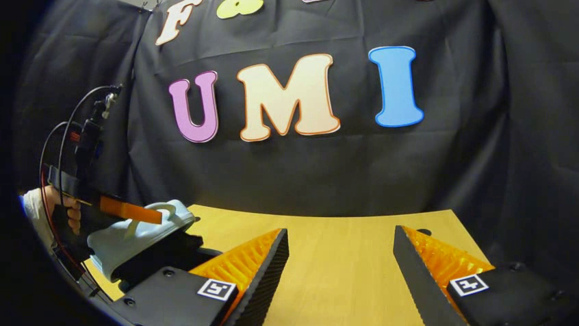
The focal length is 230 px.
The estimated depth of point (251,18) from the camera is 72.7 centimetres.
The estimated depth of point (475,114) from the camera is 54.7 centimetres.
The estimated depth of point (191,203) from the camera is 101.4 centimetres.
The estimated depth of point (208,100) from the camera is 83.1 centimetres.
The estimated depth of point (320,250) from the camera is 57.3 centimetres.
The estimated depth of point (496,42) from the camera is 42.3 centimetres.
